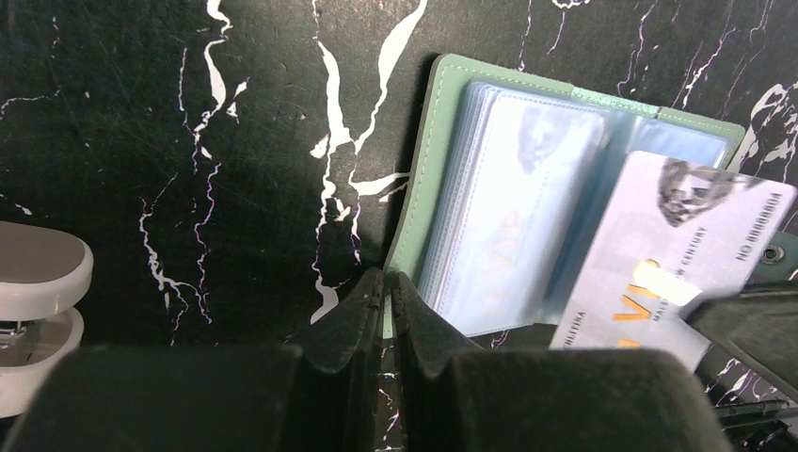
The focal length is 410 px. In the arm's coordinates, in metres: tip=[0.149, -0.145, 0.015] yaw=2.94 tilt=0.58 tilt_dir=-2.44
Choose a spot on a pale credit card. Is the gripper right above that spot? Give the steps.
Pale credit card: at (694, 216)
Going straight down, the gripper lands at: (383, 275)
Gap right in the picture ≈ 0.097 m
Gap up in the picture ≈ 0.026 m
Picture right, in the arm's axes = (cos(yaw), sin(yaw)) = (cos(2.94), sin(2.94)) = (-0.980, 0.200)
Picture up, in the arm's axes = (-sin(yaw), cos(yaw)) = (-0.200, -0.980)
Move = gap right * picture right + gap up * picture up = 0.097 * (-0.980, 0.200) + 0.026 * (-0.200, -0.980) = (-0.100, -0.006) m
New position = tip + move = (0.149, -0.145) + (-0.100, -0.006) = (0.049, -0.151) m
Length of the move = sqrt((-0.100)^2 + (-0.006)^2) = 0.100 m
Lined up (within 0.02 m)? 0.100 >= 0.02, so no
